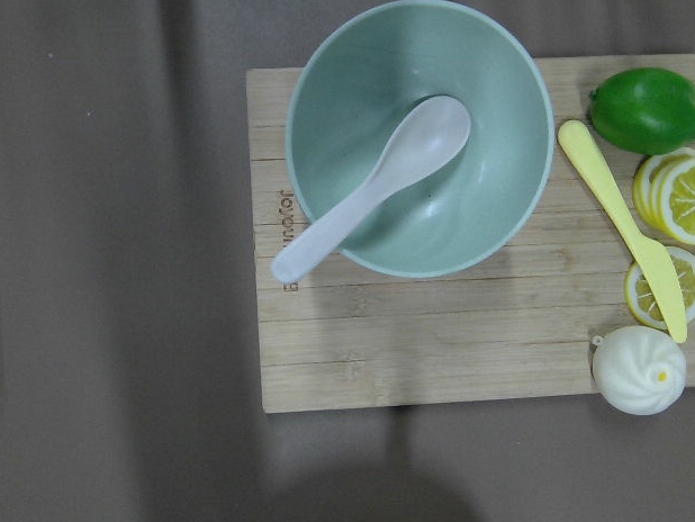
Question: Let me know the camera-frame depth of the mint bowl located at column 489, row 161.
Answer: Around 29.9 cm.

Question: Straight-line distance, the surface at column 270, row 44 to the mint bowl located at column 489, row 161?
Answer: I'd say 18.3 cm.

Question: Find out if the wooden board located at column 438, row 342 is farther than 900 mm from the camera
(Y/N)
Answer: N.

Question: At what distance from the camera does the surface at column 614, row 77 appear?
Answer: Roughly 33.8 cm.

